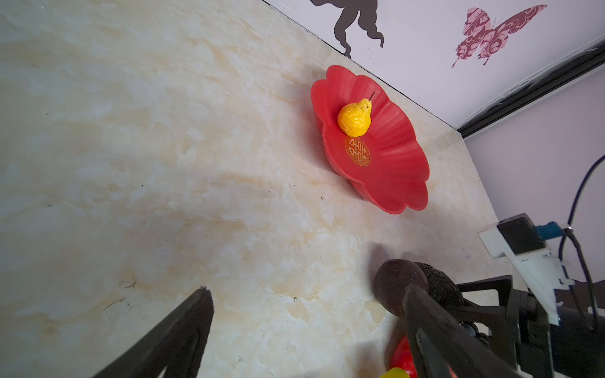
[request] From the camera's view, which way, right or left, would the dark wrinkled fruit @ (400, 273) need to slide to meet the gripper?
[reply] Left
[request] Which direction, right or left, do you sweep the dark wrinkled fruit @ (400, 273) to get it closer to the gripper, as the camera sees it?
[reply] Left
